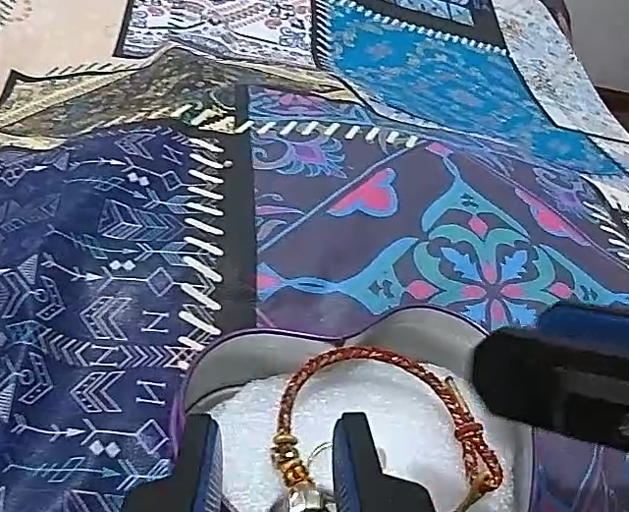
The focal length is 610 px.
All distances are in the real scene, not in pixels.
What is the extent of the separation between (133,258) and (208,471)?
116mm

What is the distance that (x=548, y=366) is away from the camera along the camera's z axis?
0.108 metres

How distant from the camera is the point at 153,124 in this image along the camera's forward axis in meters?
0.245

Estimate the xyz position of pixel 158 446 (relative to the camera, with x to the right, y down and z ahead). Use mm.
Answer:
(-43, 53, 159)

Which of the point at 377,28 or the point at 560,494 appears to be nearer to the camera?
the point at 560,494

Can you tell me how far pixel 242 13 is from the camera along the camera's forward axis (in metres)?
0.500

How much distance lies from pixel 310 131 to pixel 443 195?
0.066 m

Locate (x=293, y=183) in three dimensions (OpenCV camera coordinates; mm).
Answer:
(-8, -29, 239)

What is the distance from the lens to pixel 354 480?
0.094 metres

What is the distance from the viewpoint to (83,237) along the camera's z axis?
0.195 m

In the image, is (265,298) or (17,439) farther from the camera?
(265,298)

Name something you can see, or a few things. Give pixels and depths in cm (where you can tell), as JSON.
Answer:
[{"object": "red-and-gold braided bracelet", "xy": [382, 357]}, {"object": "purple heart-shaped box", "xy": [225, 362], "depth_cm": 15.2}]

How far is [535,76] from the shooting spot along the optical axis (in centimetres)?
59.2

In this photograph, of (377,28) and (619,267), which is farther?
(377,28)

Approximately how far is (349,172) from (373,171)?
0.035ft

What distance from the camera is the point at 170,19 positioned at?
0.477 m

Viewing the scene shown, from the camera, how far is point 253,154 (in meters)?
0.248
